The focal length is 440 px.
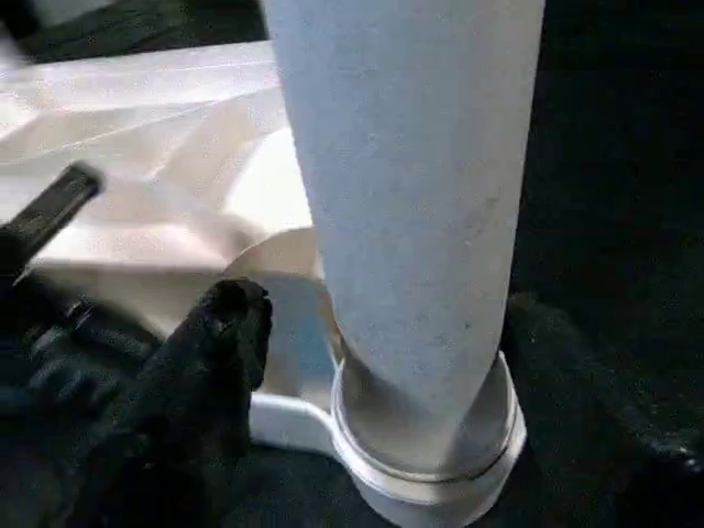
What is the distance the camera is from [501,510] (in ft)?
0.53

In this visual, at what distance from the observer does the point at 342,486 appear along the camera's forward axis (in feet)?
0.59

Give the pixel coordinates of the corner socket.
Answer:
[429, 441]

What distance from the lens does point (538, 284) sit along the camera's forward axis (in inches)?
9.90

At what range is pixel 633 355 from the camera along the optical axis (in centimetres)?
20.8
